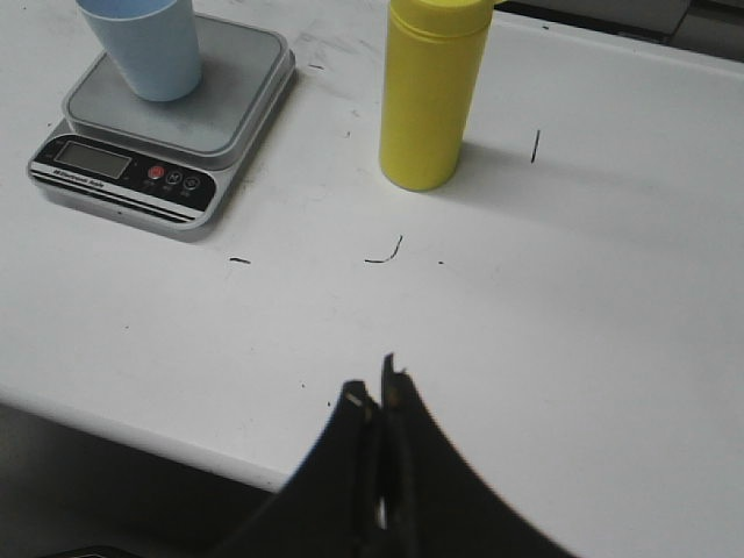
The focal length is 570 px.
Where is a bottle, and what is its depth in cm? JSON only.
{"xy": [435, 35], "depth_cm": 33.0}
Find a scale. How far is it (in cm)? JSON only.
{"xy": [130, 159], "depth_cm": 43.6}
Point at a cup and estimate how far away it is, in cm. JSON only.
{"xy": [148, 35], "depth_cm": 37.9}
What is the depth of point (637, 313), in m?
0.411
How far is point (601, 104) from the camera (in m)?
0.518
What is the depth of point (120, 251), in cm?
42.1
